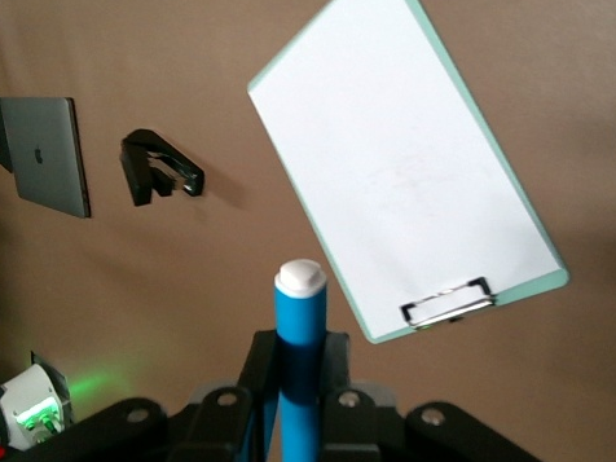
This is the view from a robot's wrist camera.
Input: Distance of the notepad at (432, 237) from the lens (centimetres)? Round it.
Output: 44 centimetres
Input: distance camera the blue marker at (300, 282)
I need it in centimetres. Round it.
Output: 15 centimetres
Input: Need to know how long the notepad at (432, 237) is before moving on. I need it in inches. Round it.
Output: 12 inches
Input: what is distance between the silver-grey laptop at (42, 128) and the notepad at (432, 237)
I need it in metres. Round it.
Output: 0.79 metres
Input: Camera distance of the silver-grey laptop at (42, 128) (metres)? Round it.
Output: 0.91 metres
